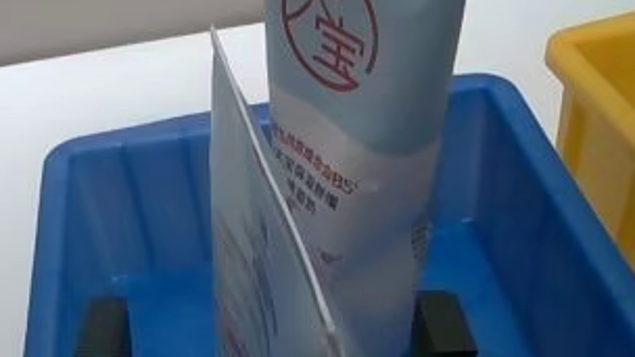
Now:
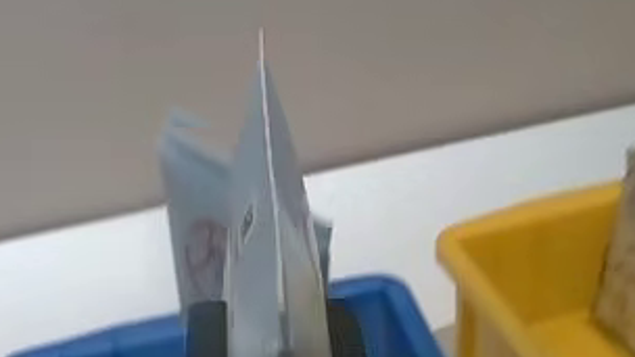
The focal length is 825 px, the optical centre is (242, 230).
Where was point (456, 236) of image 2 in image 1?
[571, 40]
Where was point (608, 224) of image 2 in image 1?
out of view
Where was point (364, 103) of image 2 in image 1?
out of view
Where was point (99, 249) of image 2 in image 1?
[161, 62]
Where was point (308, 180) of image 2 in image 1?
out of view
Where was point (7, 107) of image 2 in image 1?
out of view
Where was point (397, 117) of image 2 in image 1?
out of view
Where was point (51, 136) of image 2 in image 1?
out of view
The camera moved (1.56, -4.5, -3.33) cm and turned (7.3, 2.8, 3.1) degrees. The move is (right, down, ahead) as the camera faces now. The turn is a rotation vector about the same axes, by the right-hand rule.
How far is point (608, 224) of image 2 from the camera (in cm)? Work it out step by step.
In image 1: out of view, so can't triangulate
Depth by eye ~ 40.1 cm
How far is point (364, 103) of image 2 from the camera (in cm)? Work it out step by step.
In image 1: out of view, so can't triangulate
Depth by eye ~ 53.9 cm
